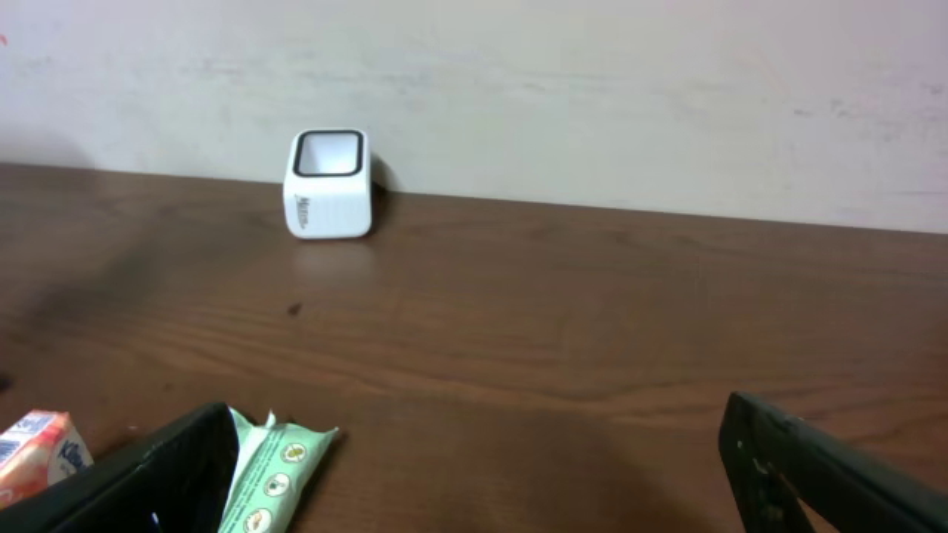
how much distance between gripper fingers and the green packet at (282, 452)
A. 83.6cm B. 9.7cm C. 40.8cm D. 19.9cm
D. 19.9cm
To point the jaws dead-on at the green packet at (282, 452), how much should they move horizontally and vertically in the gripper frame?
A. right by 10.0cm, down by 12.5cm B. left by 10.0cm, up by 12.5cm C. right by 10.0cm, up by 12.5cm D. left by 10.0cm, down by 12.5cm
D. left by 10.0cm, down by 12.5cm
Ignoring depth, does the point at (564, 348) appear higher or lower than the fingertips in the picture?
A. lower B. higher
B. higher
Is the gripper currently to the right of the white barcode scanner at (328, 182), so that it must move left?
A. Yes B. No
A. Yes
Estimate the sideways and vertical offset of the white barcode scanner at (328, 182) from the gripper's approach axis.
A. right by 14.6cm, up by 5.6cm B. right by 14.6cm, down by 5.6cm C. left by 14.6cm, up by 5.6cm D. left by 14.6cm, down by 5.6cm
D. left by 14.6cm, down by 5.6cm
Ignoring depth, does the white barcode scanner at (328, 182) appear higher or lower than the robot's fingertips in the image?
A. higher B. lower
A. higher
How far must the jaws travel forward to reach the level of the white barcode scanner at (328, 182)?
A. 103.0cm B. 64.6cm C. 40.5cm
C. 40.5cm
